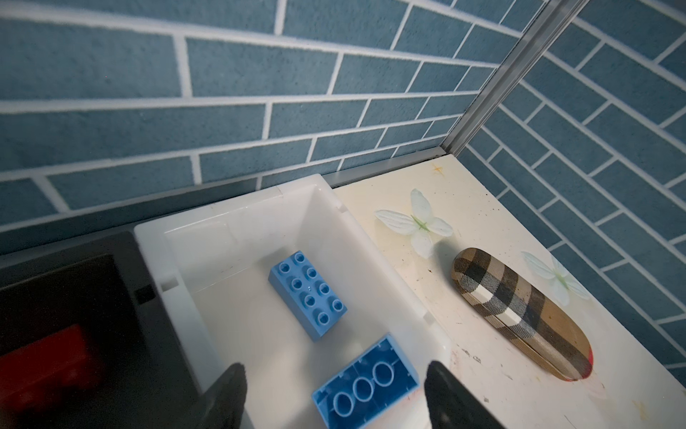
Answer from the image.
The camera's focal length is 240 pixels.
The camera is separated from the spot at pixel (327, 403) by 15.4 centimetres.
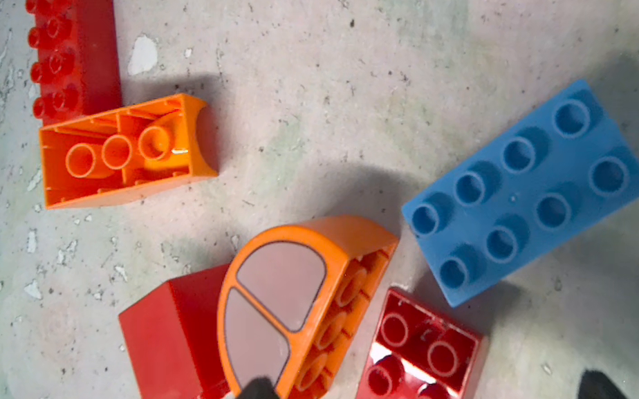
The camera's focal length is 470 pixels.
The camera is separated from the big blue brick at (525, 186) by 11.8 centimetres.
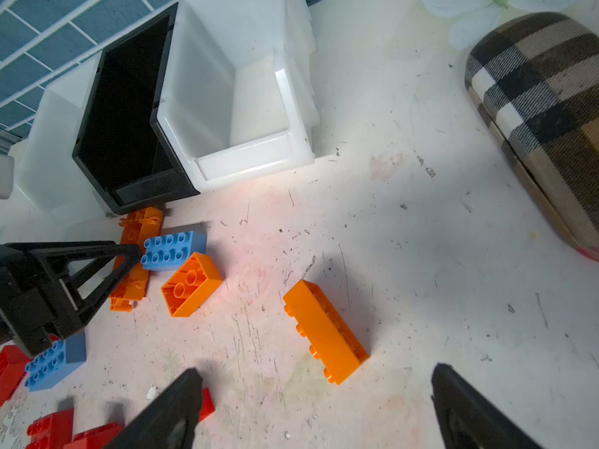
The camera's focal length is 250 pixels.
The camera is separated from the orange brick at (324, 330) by 16.2 centimetres.
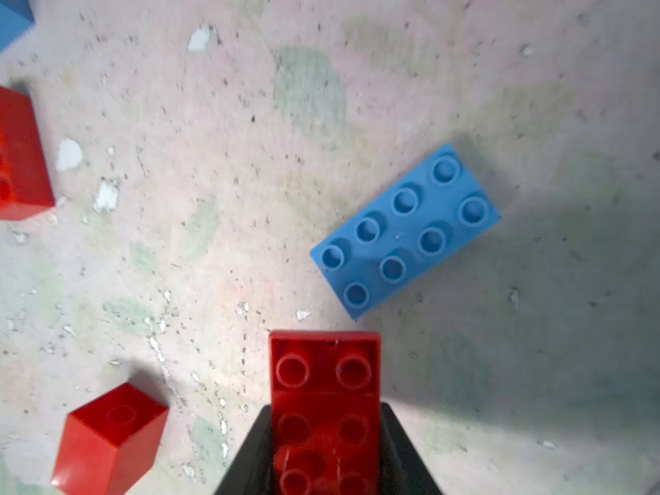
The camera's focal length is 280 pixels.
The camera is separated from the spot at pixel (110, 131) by 15.2 centimetres.
